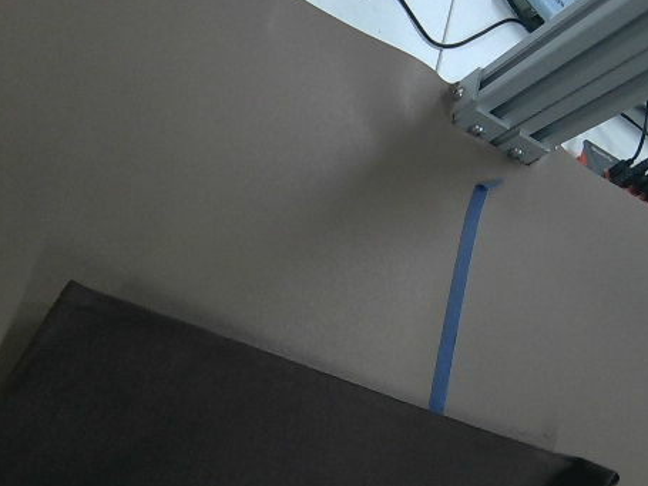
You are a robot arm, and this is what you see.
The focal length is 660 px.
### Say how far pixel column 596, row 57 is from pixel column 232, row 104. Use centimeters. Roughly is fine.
around 19 cm

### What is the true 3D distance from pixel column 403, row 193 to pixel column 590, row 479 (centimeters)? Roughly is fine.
around 20 cm

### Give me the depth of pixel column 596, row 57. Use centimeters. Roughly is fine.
around 35 cm

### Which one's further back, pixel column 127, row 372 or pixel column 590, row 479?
pixel column 590, row 479

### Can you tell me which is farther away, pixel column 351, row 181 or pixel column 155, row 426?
pixel column 351, row 181

